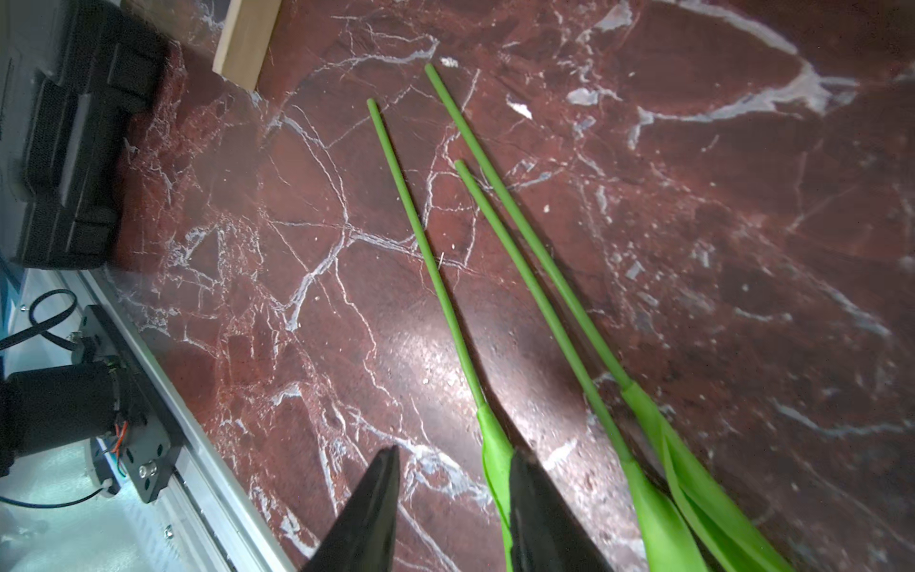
**how far is the black case near (x=81, y=58) in front of gripper along the direction its pointing**
24.1 centimetres

**Please state the horizontal and vertical adjustment that aligns the gripper's axis with the thin green stem near (x=373, y=106).**
4.6 centimetres left; 9.0 centimetres up

**Please estimate how far the thin green stem near (x=373, y=106) lies ahead of the gripper tips along its pointing axis.**
14.9 centimetres

**Before grasping the black case near (x=81, y=58), should you move the gripper right? Answer yes or no.**
No

**For alignment with the black case near (x=81, y=58), how much vertical motion in the tool frame does the gripper need?**
12.3 centimetres up

